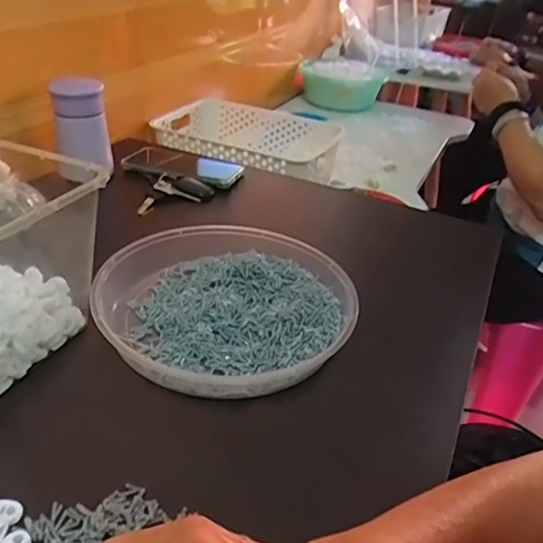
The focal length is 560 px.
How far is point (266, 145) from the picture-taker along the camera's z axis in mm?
1149

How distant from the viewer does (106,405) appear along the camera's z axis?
44.6 cm

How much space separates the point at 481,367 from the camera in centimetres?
126.5

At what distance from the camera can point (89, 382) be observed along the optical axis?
0.464 metres

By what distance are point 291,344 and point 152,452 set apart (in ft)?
0.475

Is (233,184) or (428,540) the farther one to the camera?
(233,184)

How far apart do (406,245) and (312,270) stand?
0.771ft

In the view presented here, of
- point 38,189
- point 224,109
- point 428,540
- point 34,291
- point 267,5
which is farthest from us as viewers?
point 267,5

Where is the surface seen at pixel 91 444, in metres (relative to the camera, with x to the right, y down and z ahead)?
(-0.136, 0.131, 0.424)

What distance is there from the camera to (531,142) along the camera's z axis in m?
1.055

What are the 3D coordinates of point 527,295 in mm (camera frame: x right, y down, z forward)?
(530, 50, 1159)

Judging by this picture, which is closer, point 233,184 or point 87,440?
point 87,440

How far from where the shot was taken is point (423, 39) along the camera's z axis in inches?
87.14

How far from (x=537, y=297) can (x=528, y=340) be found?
93 millimetres

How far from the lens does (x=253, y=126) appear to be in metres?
1.132

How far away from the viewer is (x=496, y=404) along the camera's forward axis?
130.8 cm

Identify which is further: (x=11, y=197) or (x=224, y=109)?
(x=224, y=109)

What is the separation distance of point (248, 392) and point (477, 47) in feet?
7.923

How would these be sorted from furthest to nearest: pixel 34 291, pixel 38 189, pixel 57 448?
pixel 38 189
pixel 34 291
pixel 57 448

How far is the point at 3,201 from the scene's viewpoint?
0.611 metres

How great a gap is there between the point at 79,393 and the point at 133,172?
427 millimetres

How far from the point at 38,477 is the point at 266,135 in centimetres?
86.5

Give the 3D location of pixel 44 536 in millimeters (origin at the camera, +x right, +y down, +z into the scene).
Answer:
(-135, 158, 334)
